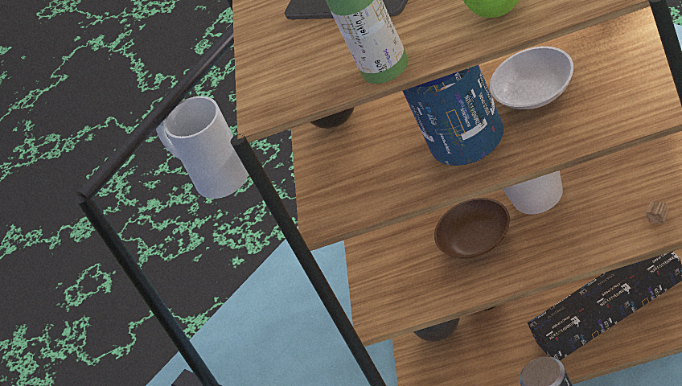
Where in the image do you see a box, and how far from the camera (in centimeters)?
[603, 304], 201.2 centimeters

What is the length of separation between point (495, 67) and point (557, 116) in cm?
12.8

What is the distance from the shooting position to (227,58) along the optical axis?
3897mm

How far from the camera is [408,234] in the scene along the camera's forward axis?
202.5 centimetres

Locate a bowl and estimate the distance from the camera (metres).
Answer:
(532, 77), 1.867 metres

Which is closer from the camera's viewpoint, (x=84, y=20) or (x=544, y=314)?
(x=544, y=314)

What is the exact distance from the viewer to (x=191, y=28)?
4.04 meters

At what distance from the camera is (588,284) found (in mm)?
2043

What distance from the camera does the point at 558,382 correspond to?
1849 millimetres

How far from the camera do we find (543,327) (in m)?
2.02

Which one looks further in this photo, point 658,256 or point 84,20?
point 84,20

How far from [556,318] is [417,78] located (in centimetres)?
48.4

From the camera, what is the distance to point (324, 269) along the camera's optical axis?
2.31 meters

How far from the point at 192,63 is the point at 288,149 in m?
0.48

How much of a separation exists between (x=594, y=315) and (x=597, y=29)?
0.36 metres

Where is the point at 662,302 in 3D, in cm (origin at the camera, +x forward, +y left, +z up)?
(203.3, -39.7, -13.6)

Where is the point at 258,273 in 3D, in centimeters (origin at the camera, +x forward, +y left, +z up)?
(234.9, 11.8, -11.5)

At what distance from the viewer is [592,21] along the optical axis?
1.64 metres

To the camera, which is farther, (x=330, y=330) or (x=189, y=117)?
(x=330, y=330)
